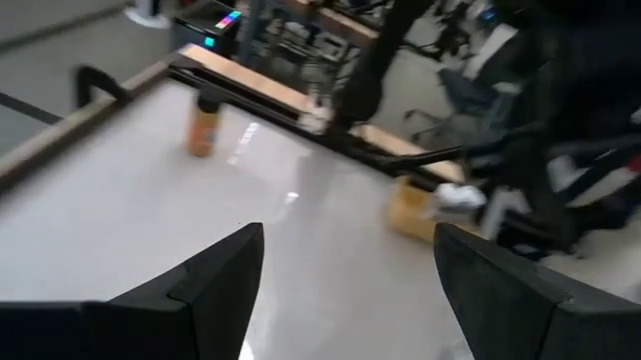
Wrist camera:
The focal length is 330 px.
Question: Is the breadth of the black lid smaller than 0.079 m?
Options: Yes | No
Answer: Yes

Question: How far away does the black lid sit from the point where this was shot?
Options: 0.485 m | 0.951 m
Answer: 0.485 m

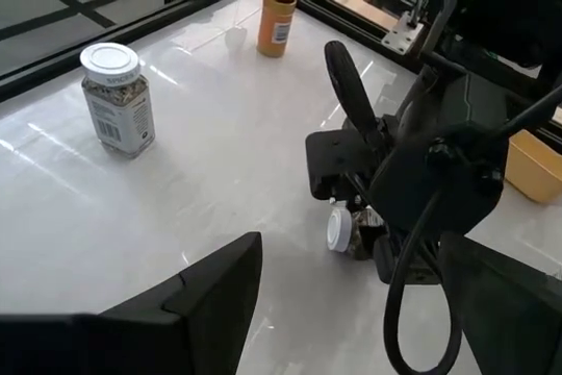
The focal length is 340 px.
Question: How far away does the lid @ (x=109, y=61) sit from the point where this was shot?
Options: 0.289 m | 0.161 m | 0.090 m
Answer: 0.289 m

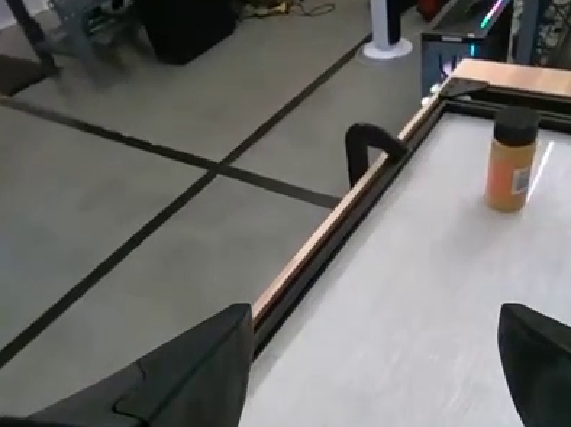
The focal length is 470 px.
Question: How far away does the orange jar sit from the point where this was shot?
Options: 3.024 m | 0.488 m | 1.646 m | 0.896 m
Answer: 0.488 m

